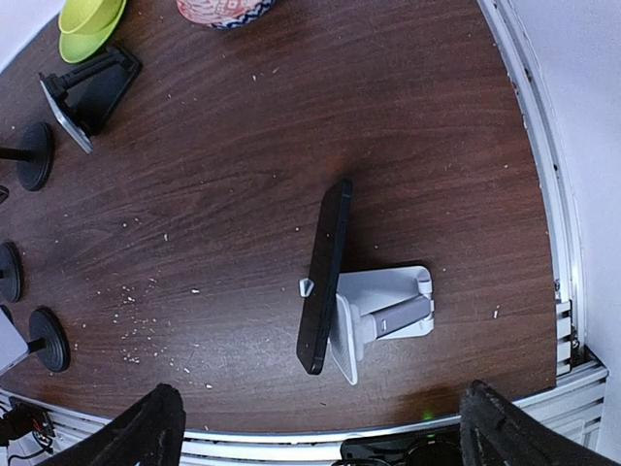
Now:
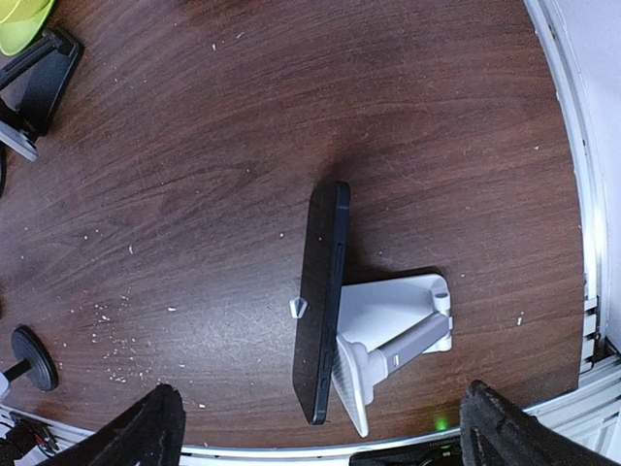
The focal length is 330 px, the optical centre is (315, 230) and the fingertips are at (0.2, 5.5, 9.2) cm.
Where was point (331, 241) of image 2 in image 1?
[336, 220]
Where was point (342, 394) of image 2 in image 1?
[336, 354]
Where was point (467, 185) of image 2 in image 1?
[447, 195]
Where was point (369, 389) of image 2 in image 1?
[360, 347]
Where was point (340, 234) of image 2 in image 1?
[343, 215]
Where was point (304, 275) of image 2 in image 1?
[313, 259]
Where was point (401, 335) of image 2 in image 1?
[389, 307]
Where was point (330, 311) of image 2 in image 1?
[332, 273]
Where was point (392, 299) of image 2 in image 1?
[384, 285]
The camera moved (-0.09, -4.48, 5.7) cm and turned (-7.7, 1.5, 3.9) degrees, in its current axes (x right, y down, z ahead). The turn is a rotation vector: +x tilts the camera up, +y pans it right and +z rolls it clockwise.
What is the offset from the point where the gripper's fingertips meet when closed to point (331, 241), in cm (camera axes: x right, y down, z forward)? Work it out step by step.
Same point in image 1: (336, 220)
Lens distortion: small
Corrected for the turn = (336, 220) rotated by (7.7, -1.5, -3.9) degrees = (325, 174)
Parallax in y = 174 - 241 = -67 px
Pixels from centre = 174 - 230 = -56 px
Depth = (focal length * move down - pixels from centre * move ahead) / parallax = (330 * (-4.48) - (-56) * 5.7) / (-67) = (-1478.4 - (-319.2)) / (-67) = -1159.2 / (-67) = 17.3 cm
Right of the camera = (x - centre x) * depth / focal length = (331 - 315) * 17.3 / 330 = 0.8 cm
Down from the camera = (y - centre y) * depth / focal length = (241 - 230) * 17.3 / 330 = 0.6 cm
From the fingertips = (right, down, depth) - fingertips = (0.8, 0.6, 17.3) - (0.2, 5.5, 9.2) = (0.6, -4.9, 8.1) cm
Between the fingers? no
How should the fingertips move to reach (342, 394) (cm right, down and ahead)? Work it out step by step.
Same point in image 1: (336, 354)
Lens distortion: too large to triangulate
Estimated depth ~ 18.2 cm
Right of the camera ~ 1.6 cm
Down from the camera ~ 9.9 cm
From the fingertips = (right, down, depth) - fingertips = (1.6, 9.9, 18.2) - (0.2, 5.5, 9.2) = (1.4, 4.4, 9.0) cm
Between the fingers? no
